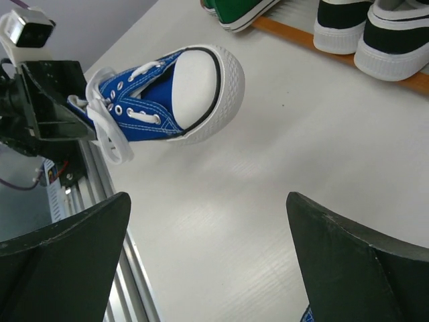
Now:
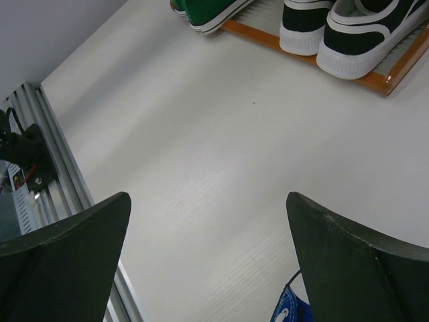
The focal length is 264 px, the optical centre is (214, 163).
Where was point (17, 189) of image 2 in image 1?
[50, 183]
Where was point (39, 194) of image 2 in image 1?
[69, 189]
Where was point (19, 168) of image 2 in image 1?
[54, 164]
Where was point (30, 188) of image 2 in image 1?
[62, 183]
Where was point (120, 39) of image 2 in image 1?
[150, 38]
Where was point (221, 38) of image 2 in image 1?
[251, 36]
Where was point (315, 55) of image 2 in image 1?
[353, 54]
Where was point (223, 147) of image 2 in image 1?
[249, 151]
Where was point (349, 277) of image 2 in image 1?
on the gripper
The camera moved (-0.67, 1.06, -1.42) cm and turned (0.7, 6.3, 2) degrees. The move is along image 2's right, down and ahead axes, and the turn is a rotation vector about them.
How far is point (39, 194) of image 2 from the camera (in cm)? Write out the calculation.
Match in image 1: (69, 189)
Lens distortion: small
With the camera's turn undone = (69, 189) rotated by (-0.7, -6.3, -2) degrees = (30, 200)
Parallax in x = 30 − 39 = -9 px, too small to triangulate
Depth ≈ 54.8 cm
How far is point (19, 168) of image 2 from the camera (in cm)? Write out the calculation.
Match in image 1: (54, 164)
Lens distortion: small
With the camera's turn undone = (54, 164) rotated by (-0.7, -6.3, -2) degrees = (11, 174)
Parallax in x = 11 − 19 = -8 px, too small to triangulate
Depth ≈ 60.9 cm
